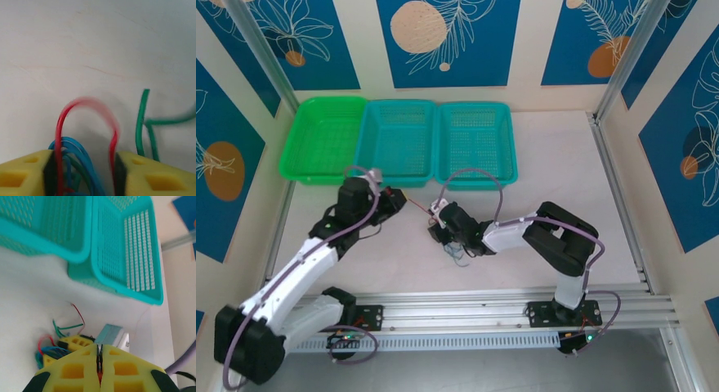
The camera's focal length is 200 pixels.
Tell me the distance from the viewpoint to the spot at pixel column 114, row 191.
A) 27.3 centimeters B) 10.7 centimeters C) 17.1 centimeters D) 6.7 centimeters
B
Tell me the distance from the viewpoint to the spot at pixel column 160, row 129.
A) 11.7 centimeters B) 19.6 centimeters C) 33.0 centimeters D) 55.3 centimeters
A
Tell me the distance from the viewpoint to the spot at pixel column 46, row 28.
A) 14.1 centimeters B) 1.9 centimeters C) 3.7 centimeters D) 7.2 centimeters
A
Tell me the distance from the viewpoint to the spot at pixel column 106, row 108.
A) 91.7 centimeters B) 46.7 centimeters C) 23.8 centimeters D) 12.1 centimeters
D
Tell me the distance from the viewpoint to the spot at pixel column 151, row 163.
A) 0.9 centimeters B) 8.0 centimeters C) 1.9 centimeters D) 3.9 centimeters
B
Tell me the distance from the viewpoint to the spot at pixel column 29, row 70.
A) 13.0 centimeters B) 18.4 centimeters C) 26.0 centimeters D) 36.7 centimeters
A
